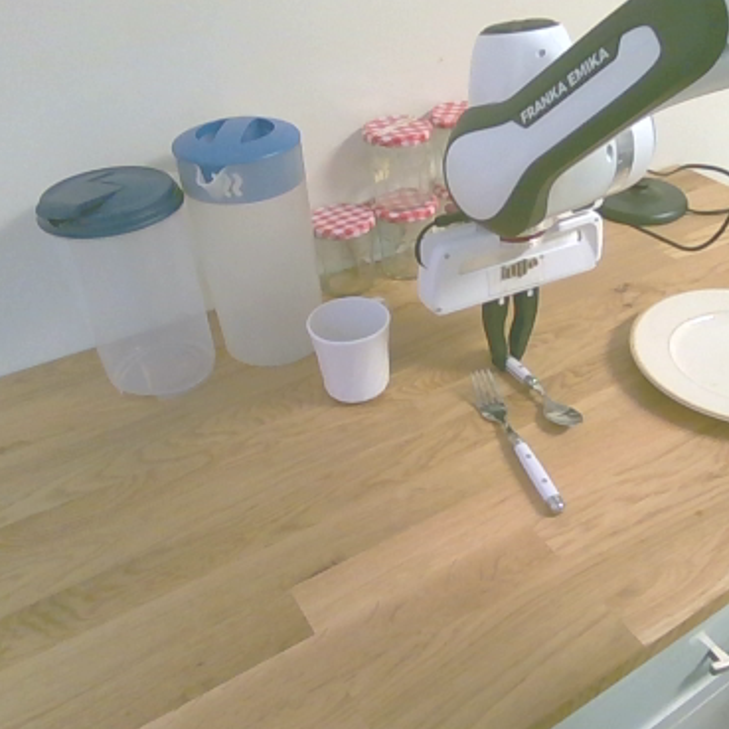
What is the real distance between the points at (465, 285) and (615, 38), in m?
0.321
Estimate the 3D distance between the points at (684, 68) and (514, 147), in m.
0.133
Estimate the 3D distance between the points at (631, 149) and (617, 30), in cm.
15.5
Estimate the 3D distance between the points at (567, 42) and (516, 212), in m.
0.173
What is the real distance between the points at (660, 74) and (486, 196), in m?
0.159
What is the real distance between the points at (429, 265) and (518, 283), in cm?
10.3
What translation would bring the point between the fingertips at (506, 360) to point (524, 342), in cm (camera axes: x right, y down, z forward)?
1.8, -1.9, -1.7
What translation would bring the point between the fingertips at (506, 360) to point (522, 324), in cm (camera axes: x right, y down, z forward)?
1.5, -3.7, -3.2
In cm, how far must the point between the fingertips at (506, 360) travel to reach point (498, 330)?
5.5
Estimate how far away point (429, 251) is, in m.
0.714
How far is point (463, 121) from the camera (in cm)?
56.8
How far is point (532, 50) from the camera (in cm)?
61.8
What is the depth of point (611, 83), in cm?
46.7
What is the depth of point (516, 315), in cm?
81.4
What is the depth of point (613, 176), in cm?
60.2
